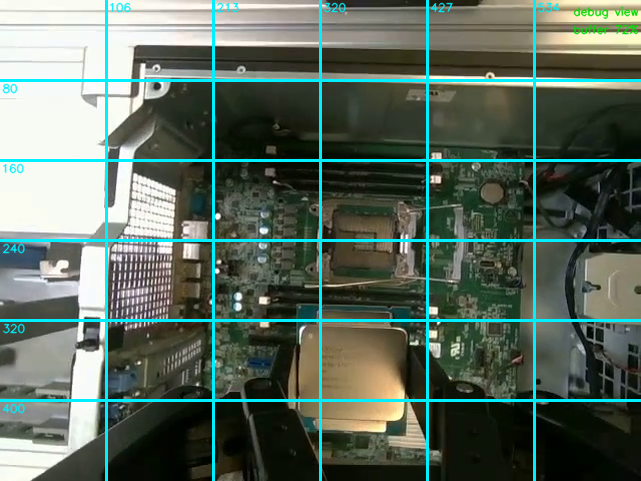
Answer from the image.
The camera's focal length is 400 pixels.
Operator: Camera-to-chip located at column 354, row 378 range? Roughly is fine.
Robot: ~14 centimeters
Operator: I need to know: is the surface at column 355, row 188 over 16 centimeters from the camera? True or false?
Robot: True
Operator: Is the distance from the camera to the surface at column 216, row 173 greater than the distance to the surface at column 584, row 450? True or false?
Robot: True
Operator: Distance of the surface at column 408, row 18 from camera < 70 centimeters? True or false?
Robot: True
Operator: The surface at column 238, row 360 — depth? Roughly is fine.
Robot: ~37 centimeters
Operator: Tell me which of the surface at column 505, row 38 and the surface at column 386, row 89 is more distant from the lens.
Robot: The surface at column 505, row 38
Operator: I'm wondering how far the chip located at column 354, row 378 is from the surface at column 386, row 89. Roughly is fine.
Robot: ~17 centimeters
